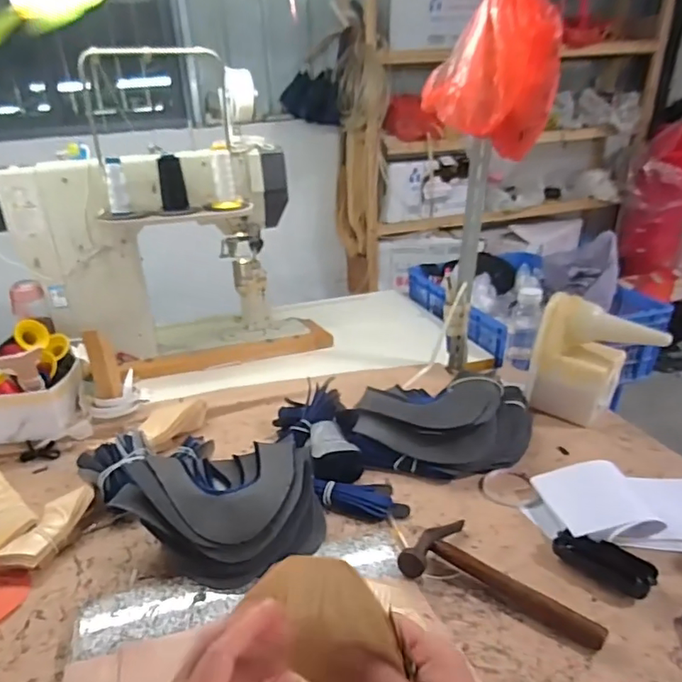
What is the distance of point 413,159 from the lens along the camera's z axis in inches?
92.94

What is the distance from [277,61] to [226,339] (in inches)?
65.72

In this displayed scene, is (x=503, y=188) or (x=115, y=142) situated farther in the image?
(x=503, y=188)

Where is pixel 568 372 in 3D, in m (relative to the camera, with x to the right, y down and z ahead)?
(0.379, 0.060, 0.896)

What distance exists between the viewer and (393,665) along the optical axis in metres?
0.311

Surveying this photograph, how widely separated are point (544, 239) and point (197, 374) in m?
2.112

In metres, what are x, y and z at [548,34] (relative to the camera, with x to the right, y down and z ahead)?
(0.279, -0.410, 0.787)

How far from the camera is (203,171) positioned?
1074mm

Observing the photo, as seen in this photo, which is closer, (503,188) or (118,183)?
(118,183)

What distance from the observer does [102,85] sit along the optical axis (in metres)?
2.194

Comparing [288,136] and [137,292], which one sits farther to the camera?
[288,136]

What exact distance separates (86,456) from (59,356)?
328 millimetres

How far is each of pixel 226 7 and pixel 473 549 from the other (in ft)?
7.641

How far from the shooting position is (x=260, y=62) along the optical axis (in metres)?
2.385

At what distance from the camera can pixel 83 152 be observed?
107.7 centimetres

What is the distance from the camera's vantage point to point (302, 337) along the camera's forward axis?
4.030ft

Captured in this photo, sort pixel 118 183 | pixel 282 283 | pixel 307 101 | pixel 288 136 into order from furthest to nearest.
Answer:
1. pixel 282 283
2. pixel 288 136
3. pixel 307 101
4. pixel 118 183

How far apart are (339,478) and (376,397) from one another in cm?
18.6

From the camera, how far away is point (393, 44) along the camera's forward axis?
235.3 centimetres

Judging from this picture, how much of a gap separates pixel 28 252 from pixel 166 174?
313 mm

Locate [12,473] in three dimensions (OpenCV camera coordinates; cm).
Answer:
(-56.9, 23.2, 84.1)

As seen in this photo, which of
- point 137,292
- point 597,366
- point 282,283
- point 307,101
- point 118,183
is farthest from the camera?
point 282,283

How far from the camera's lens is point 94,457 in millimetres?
757
